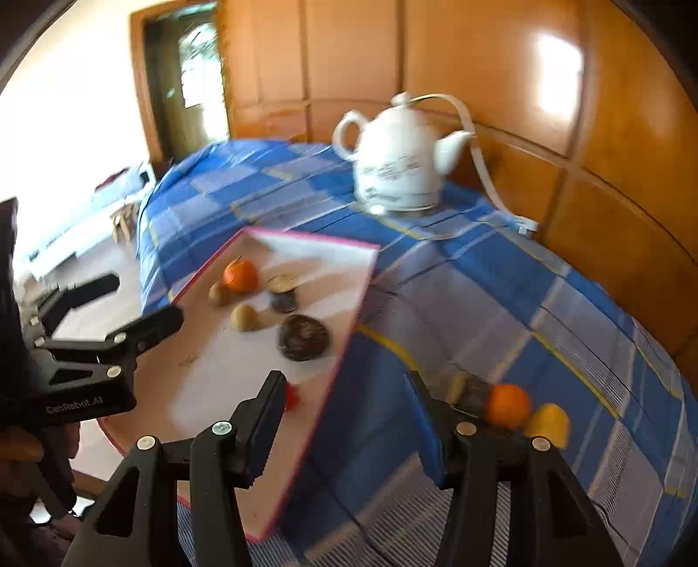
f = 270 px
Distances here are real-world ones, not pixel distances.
[request] Estimate the distance that separates point column 280, row 449 and point column 408, row 341.
[reply] 5.4 in
[request] Estimate the distance that separates point column 559, row 360 and point column 241, row 108.
[reply] 60.9 in
[request] Estimate the distance that separates point column 548, row 399 and point column 432, row 281.
[reply] 7.2 in
[request] Determine whether point column 408, row 341 is positioned at a distance of less than 5 in from the camera.
[reply] no
[request] When you look at this photo, can you tell me which of the two, point column 432, row 281 or point column 548, row 399, is positioned farther away from the camera that took it?
[reply] point column 432, row 281
[request] What is the distance between the camera and point column 136, row 226?
[reply] 61.1 in
